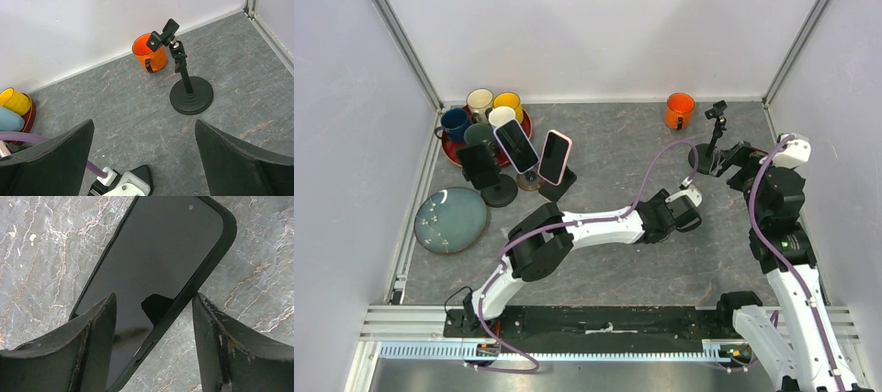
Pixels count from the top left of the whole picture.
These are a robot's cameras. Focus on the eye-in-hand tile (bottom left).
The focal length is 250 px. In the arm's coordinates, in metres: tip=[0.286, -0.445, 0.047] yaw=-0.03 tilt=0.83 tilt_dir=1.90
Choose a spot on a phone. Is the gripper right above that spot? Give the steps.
Phone: at (163, 245)
Spot straight below the gripper: (164, 292)
Error right in the picture ≈ -0.001 m
Error up in the picture ≈ 0.032 m
Picture right, in the arm's axes = (cos(yaw), sin(yaw)) = (cos(-0.03), sin(-0.03)) = (1.000, -0.030)
Picture up, in the arm's axes = (-sin(yaw), cos(yaw)) = (0.030, 1.000)
Move = error right * picture right + error up * picture up = -0.001 * (1.000, -0.030) + 0.032 * (0.030, 1.000) = (0.000, 0.032) m
Target = tip + move = (0.286, -0.445) + (0.000, 0.032) = (0.286, -0.413) m
Length of the move = sqrt(0.000^2 + 0.032^2) = 0.032 m
Lined up (within 0.02 m)? 0.032 >= 0.02, so no
